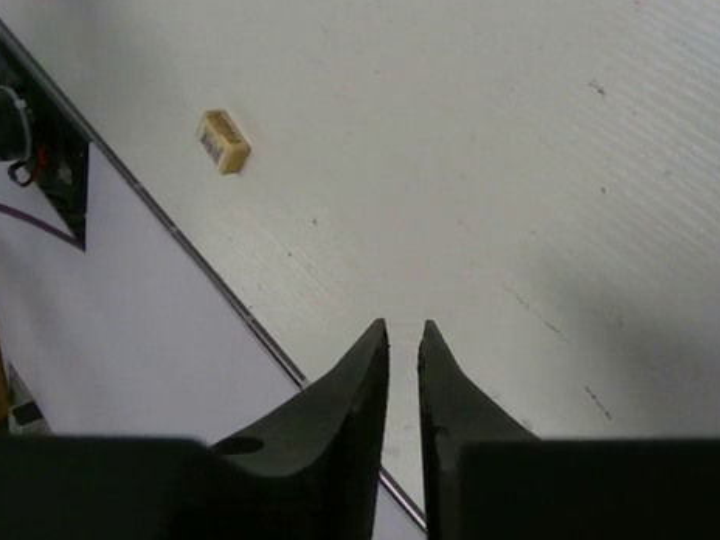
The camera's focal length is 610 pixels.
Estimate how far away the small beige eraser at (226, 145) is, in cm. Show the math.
Real size ≈ 3.7 cm
Endpoints: (205, 114), (241, 168)
Size in the image = √((241 - 205)² + (168 - 114)²) = 65 px
Depth = focal length × real size / size in the image = 610 × 3.7 / 65 = 34.7 cm
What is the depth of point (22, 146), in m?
0.523
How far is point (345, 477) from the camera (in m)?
0.084
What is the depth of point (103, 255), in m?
0.532
